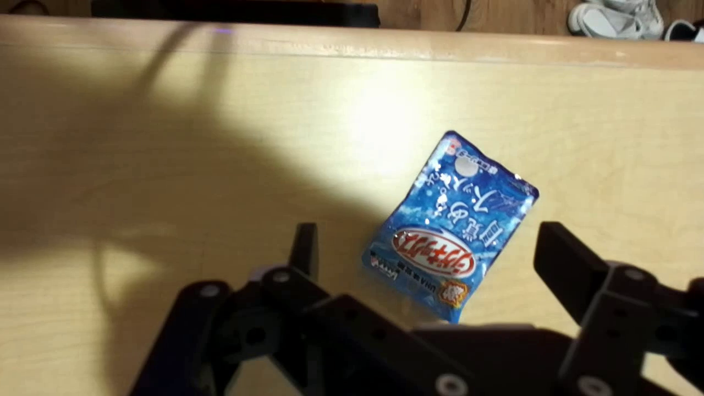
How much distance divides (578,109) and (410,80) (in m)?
0.133

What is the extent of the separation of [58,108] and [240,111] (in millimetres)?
129

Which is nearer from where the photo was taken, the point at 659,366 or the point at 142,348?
the point at 142,348

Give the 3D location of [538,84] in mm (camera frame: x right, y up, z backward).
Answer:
(140, 87, -307)

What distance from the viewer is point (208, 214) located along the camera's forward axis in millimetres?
298

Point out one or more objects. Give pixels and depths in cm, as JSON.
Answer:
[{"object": "desk", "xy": [621, 154], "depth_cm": 31.6}, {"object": "blue packet", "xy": [451, 231], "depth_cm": 30.5}]

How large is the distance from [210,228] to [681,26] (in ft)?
4.747

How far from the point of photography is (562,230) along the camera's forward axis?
14.7 cm

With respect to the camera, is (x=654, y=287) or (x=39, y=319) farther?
(x=39, y=319)

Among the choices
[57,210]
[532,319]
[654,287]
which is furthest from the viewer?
[532,319]

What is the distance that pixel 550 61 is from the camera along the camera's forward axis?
0.306 meters

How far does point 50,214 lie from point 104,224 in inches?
1.50

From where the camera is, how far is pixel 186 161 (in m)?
0.296

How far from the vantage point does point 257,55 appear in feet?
0.972

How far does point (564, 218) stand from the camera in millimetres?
316

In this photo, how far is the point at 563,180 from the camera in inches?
12.36

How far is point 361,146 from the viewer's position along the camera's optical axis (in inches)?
11.91

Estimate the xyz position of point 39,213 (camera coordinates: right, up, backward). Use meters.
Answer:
(-0.228, -0.010, -0.291)
